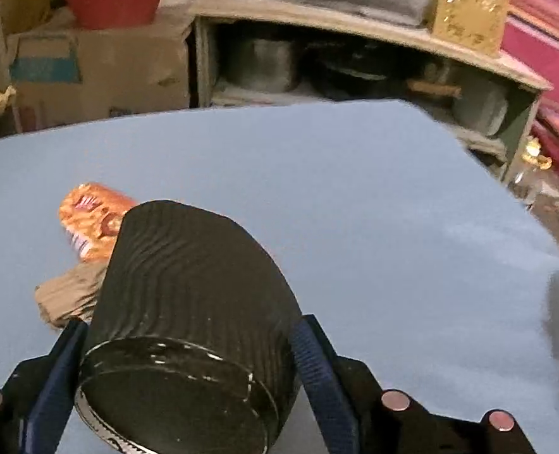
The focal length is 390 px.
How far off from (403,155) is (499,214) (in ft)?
0.393

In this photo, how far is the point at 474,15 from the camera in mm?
633

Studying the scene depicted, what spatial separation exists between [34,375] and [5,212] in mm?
249

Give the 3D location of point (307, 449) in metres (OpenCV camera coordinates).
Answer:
(0.019, 0.109, 0.171)

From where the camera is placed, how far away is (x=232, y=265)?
0.397 feet

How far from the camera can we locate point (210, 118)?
0.390 m

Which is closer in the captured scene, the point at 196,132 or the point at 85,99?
the point at 196,132

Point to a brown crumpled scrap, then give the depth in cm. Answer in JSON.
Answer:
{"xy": [69, 294], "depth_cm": 17.5}

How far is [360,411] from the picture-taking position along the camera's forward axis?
0.076 metres

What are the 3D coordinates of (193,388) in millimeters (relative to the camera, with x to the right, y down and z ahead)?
(-19, 38, 85)

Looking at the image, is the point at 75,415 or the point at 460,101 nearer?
the point at 75,415

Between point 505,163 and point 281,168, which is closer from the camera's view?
point 281,168

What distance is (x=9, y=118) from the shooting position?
23.66 inches

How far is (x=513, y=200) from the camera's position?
37.2 cm

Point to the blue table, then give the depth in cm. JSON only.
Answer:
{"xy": [380, 217], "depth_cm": 31.4}

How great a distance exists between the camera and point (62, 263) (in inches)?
9.03

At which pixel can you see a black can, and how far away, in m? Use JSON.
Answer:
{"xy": [191, 331], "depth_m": 0.091}

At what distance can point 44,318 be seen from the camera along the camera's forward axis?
0.173 meters

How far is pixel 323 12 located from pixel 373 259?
0.600 metres

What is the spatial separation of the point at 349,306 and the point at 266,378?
15.5 cm
